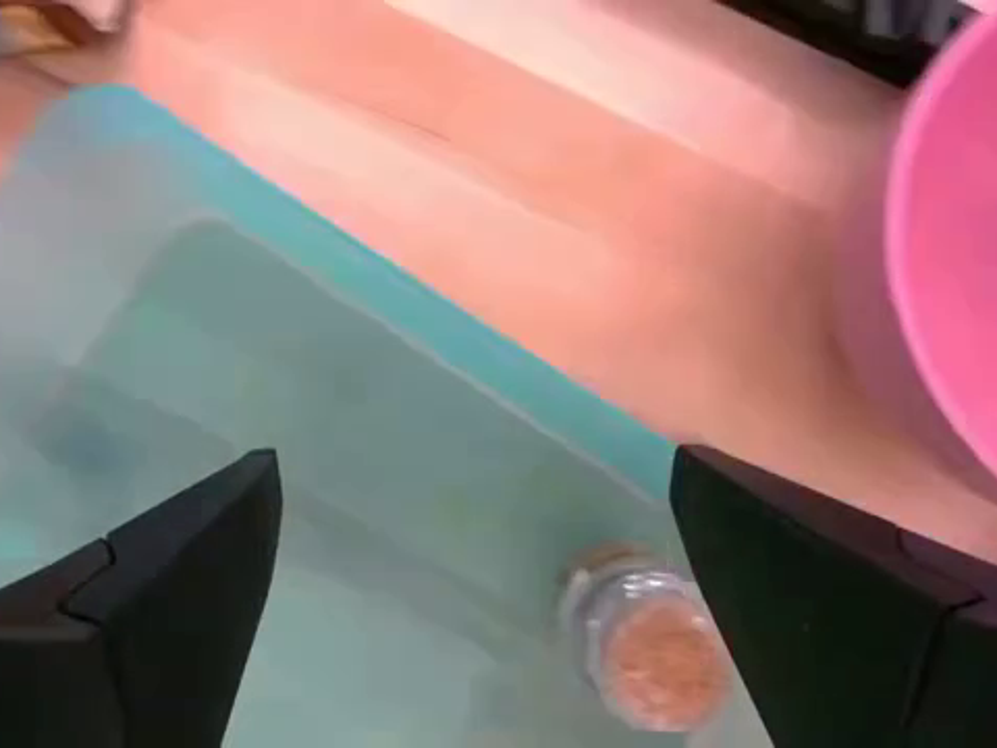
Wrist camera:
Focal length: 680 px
Would the pale green tray at column 291, row 418 be on the right or left hand side of a person facing the camera head-on?
Options: left | right
right

Which direction in the picture, left or right, would the small jar at column 663, row 645 travel if it were pushed directly away from the gripper?
Options: left | right
right

